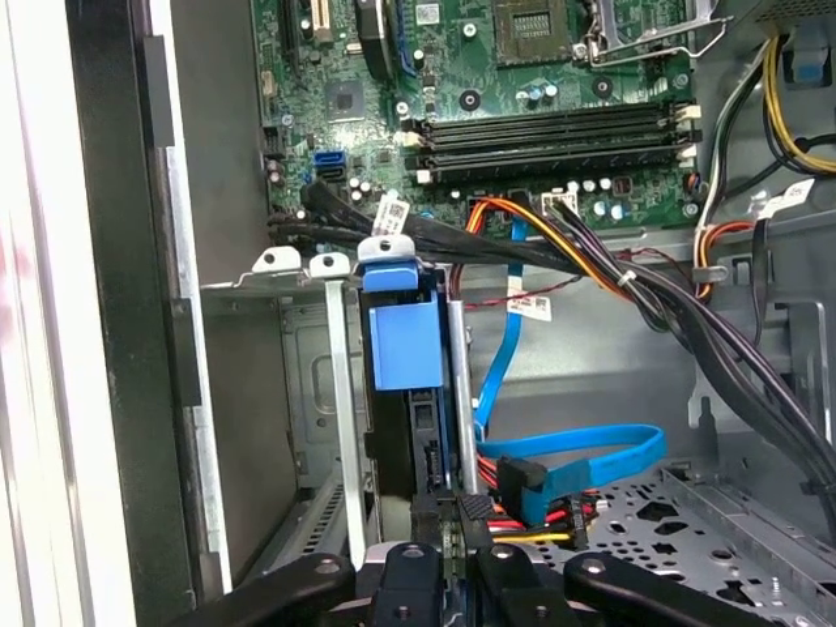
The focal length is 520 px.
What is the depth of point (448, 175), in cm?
27.7
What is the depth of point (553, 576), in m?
0.11
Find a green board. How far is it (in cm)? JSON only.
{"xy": [648, 196], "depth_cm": 29.2}
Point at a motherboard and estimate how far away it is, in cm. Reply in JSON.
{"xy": [446, 103], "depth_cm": 29.4}
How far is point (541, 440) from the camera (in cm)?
20.7
